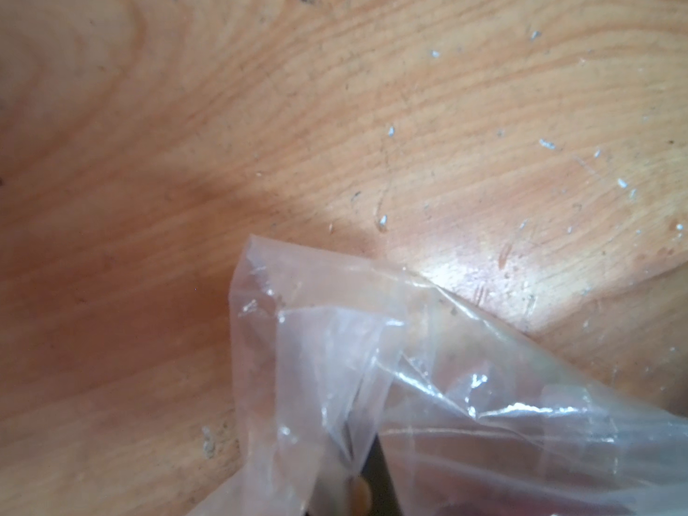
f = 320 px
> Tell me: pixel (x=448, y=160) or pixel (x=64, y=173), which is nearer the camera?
Pixel (x=64, y=173)
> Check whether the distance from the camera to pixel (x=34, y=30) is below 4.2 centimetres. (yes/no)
No
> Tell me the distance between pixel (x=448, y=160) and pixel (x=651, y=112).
Approximately 8.2 centimetres
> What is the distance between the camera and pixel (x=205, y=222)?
Approximately 8.4 centimetres
